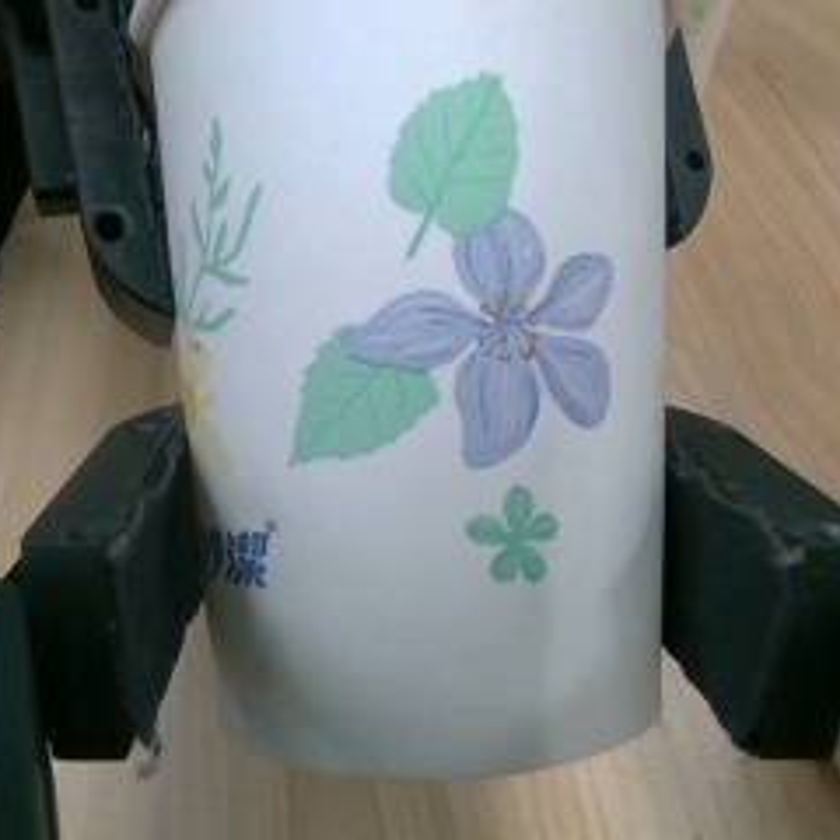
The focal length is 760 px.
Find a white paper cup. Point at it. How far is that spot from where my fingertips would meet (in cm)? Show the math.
Where the fingertips would meet: pixel (412, 463), depth ≈ 11.2 cm
White paper cup: pixel (411, 145), depth ≈ 6.7 cm
Forward = object depth − fingertip depth = 6.7 − 11.2 = -4.5 cm
Right of the fingertips ≈ -0.4 cm
Down from the fingertips ≈ -3.1 cm
Straight-line distance = √(forward² + right² + down²) = √((-4.5)² + (-0.4)² + (-3.1)²) = 5.5 cm
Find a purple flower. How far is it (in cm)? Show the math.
Pixel: (421, 330)
Edge pixels: (457, 394), (608, 259)
Apparent size = √((608 − 457)² + (394 − 259)²) = 203 px
Actual size ≈ 1.9 cm
Depth = focal length × actual size ÷ apparent size = 760 × 1.9 ÷ 203 = 7.1 cm
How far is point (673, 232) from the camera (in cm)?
11.4
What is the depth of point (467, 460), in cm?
7.1
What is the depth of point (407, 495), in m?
0.071
